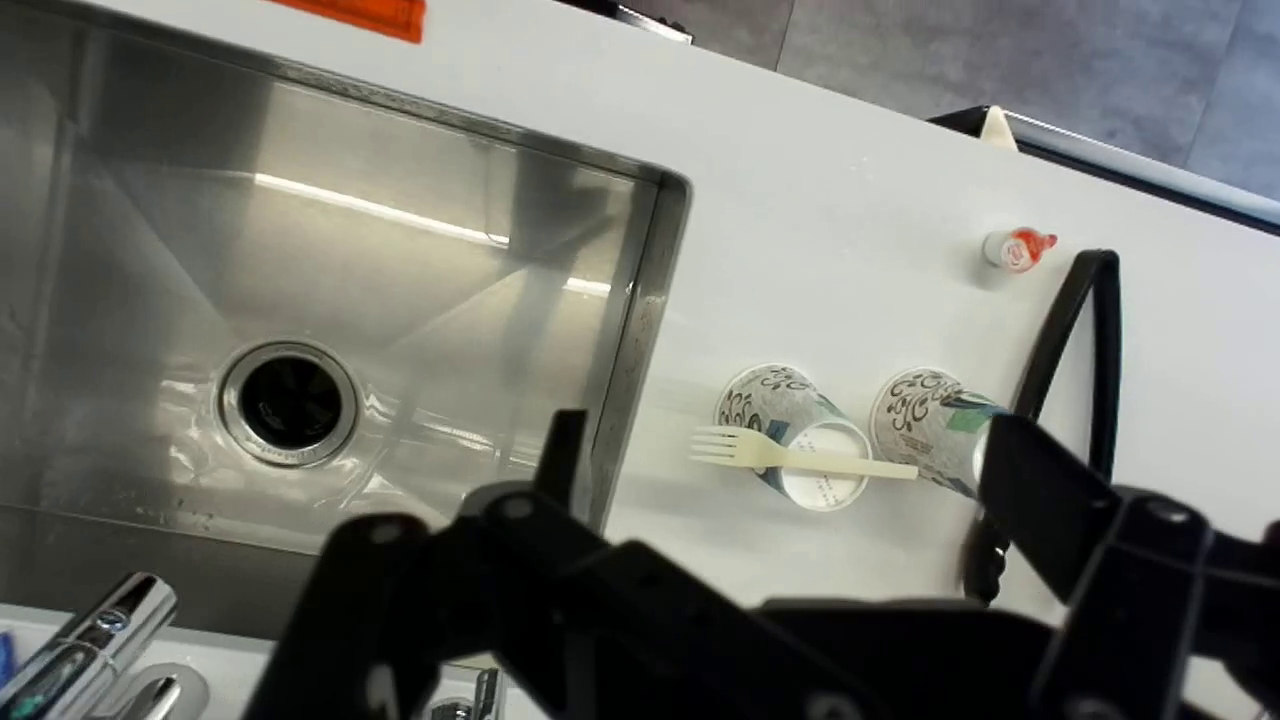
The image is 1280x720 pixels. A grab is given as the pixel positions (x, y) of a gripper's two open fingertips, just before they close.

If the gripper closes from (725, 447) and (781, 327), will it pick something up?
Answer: No

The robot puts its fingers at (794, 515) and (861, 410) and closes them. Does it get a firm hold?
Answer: Yes

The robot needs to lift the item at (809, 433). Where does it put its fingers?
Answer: [[759, 499], [858, 408]]

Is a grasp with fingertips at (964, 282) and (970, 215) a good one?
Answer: No

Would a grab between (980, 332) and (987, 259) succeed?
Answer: No

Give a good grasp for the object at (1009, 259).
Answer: [[1005, 283], [1012, 216]]

